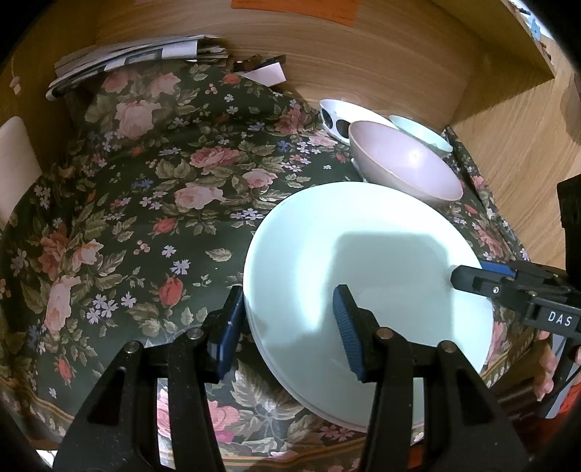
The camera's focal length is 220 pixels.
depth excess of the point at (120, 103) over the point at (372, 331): 93 millimetres
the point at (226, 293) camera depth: 140 millimetres
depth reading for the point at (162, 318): 119 millimetres
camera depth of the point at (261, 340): 94 millimetres
